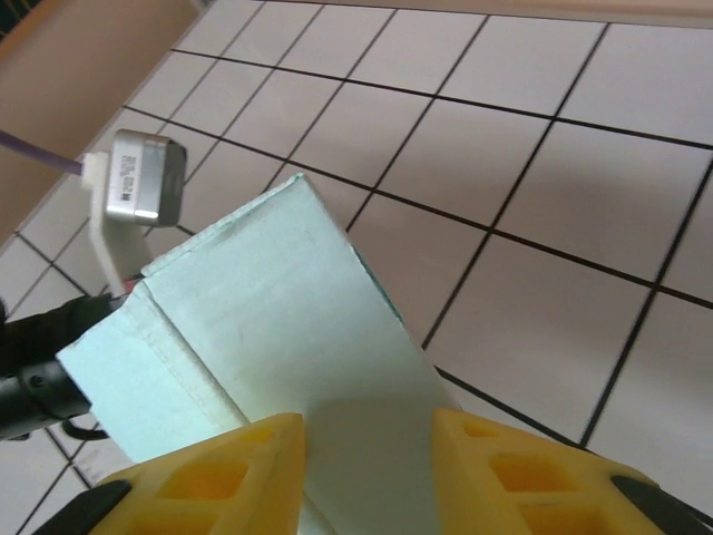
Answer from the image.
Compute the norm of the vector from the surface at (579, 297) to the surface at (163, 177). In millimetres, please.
234 millimetres
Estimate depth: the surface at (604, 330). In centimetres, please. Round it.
24 centimetres
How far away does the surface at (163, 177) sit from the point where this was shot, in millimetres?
204 millimetres
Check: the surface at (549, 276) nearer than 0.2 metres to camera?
nope
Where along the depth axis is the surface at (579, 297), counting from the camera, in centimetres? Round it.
26 centimetres
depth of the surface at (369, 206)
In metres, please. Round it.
0.34 metres
